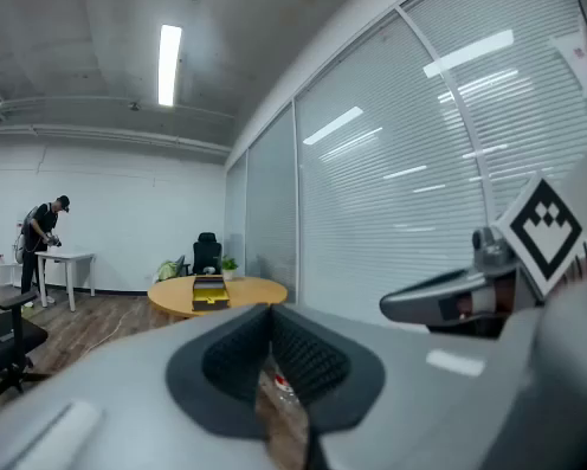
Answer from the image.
Give me the range from the camera to the spot at pixel [316, 201]. In m, please. Tell me briefly.
I'd estimate 1.23 m.

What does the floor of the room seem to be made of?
The floor seems to be made of wood or wood-look planks.

between the spot at pixel [180, 69] and the spot at pixel [229, 155] which is further from camera
Tell me briefly.
That's the spot at pixel [229, 155].

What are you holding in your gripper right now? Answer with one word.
Nothing

At what distance from the camera does the blinds at [414, 172] appear? In m, please. Tell me briefly.
Maybe 0.72 m.

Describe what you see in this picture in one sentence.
A wide view of an office shows a round wooden table with a black and yellow item on it, a black office chair, a person in dark clothes and a cap standing by a white table, and glass panels with blinds, with gripper parts in the foreground.

